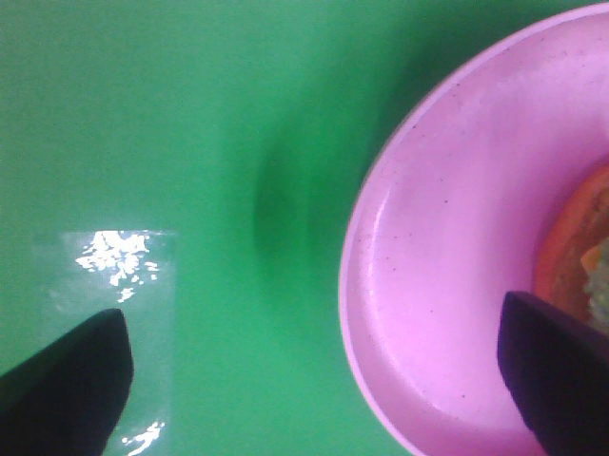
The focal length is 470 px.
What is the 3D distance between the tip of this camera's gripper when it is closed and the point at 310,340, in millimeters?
91

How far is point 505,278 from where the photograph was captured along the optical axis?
0.205 meters

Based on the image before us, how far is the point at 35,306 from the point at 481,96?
0.626 ft

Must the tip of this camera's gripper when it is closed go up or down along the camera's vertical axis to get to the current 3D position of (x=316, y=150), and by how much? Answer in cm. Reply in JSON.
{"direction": "up", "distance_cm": 5.5}

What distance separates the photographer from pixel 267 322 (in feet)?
0.668

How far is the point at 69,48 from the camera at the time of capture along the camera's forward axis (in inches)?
6.62

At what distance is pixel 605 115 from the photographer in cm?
18.8

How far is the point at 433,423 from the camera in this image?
0.676ft

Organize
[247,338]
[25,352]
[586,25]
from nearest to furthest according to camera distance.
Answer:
[25,352] < [586,25] < [247,338]

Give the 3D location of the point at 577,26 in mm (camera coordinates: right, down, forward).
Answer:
(95, -65, 168)

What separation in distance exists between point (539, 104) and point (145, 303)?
175 mm

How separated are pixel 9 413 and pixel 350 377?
0.541ft

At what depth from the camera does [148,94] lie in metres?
0.175

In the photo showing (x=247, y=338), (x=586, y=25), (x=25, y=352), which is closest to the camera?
(x=25, y=352)

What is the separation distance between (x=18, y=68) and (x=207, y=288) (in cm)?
10.5

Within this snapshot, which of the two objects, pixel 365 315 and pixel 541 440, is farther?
pixel 365 315

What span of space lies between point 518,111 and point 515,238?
53 mm

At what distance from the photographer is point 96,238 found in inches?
7.31

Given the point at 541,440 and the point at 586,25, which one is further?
the point at 586,25

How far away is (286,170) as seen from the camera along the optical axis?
0.619 ft

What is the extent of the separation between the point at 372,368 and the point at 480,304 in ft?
0.179

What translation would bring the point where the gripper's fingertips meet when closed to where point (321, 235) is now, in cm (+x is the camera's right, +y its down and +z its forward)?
(0.7, -2.1, 7.7)

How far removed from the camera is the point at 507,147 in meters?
0.190

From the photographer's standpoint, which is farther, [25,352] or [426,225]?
[426,225]

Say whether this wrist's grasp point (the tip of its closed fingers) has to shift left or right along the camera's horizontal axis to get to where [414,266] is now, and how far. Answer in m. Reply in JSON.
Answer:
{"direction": "right", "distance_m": 0.045}

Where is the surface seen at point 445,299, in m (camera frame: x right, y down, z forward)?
(0.060, 0.038, 0.203)

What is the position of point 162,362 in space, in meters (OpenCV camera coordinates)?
(-0.060, 0.064, 0.202)
